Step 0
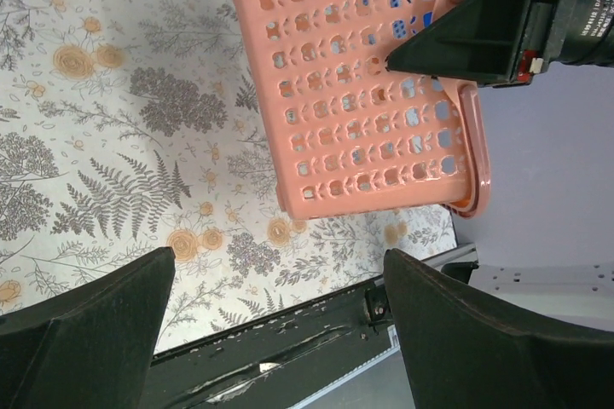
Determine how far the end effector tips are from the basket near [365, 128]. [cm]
17.8 centimeters

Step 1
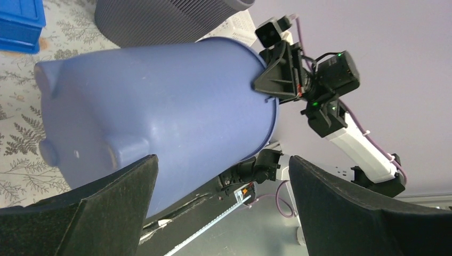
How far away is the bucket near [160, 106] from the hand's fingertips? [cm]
9.8 centimeters

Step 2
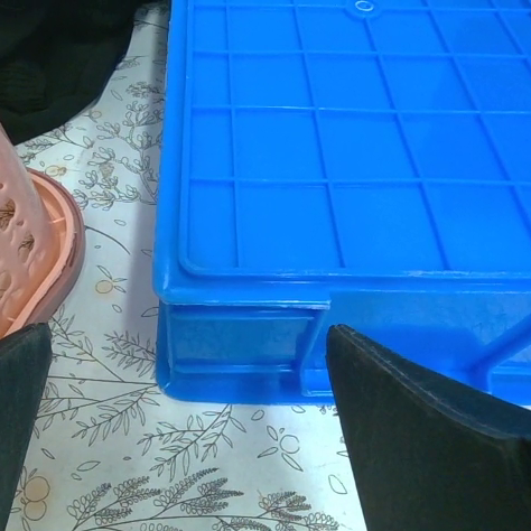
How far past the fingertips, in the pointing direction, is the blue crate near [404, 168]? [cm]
6.6 centimeters

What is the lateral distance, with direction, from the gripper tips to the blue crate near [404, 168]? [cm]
right 8.1 centimeters

